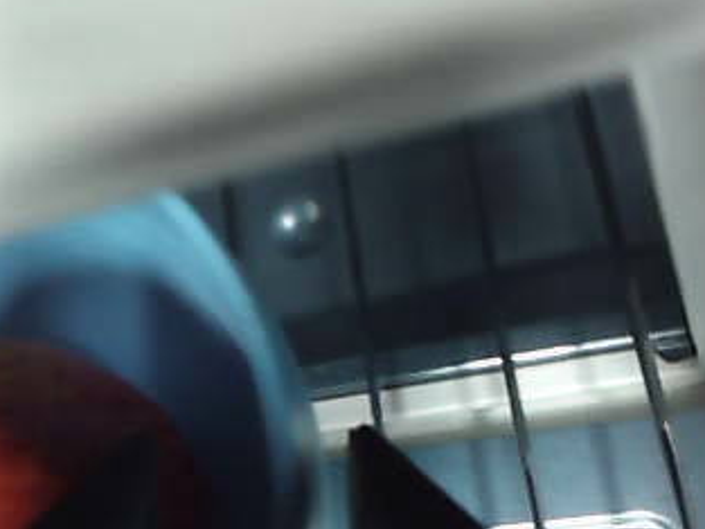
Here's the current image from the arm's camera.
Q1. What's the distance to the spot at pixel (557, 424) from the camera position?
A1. 7.8 in.

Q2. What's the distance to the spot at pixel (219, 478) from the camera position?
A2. 5.5 in.

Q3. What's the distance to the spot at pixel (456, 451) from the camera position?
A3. 8.0 in.

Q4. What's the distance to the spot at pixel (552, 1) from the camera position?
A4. 1.7 in.

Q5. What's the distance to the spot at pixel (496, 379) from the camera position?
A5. 8.0 in.

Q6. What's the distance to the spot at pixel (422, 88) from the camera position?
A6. 1.8 in.

